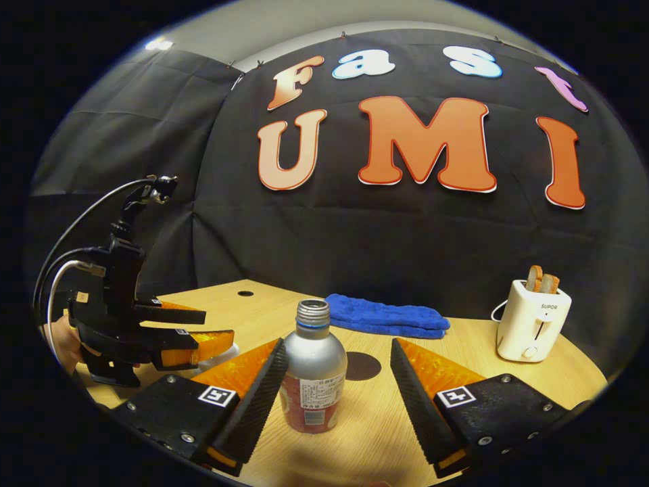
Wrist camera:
**Question:** Let me know the depth of the spot at pixel (207, 180).
a. 174.7 cm b. 104.5 cm
**Answer:** b. 104.5 cm

**Question:** What's the camera's distance to the bottle at (313, 370)?
a. 49.4 cm b. 26.8 cm c. 14.5 cm
**Answer:** c. 14.5 cm

**Question:** From where the camera is, is the coaster at (365, 365) the more distant one compared to the spot at pixel (310, 207)?
a. Yes b. No
**Answer:** b. No

**Question:** Could you estimate how far the spot at pixel (233, 240) is from the camera?
a. 198.0 cm b. 94.5 cm c. 286.6 cm d. 136.8 cm
**Answer:** b. 94.5 cm

